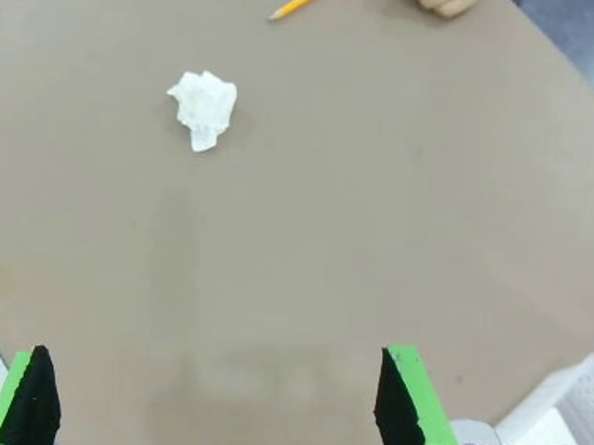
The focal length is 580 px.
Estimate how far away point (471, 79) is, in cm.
49.7
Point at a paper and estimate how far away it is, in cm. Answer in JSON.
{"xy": [206, 100], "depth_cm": 47.7}
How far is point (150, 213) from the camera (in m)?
0.48
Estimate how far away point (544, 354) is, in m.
0.42
